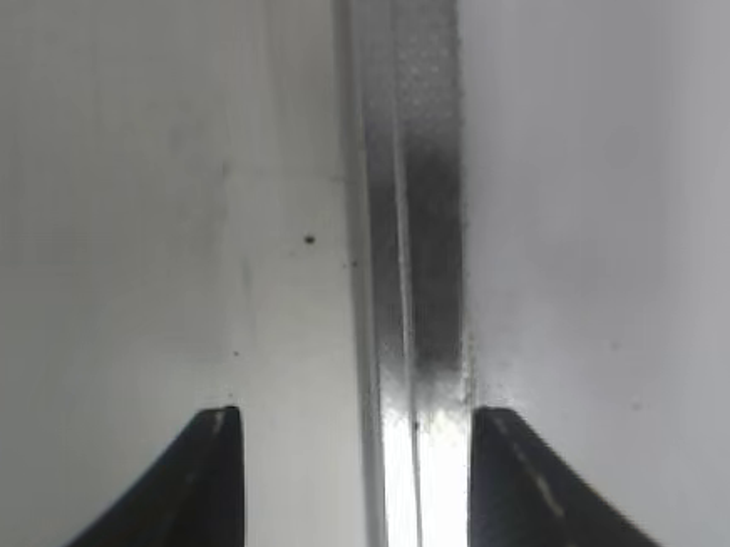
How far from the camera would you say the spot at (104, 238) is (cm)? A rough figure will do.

14 centimeters

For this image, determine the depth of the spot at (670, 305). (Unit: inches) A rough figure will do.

6 inches

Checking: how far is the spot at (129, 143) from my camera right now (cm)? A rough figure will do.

14 centimeters

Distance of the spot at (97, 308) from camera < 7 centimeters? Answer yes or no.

No

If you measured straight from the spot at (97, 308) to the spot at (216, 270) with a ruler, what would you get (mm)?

22 millimeters

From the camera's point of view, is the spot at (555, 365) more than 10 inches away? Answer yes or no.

No

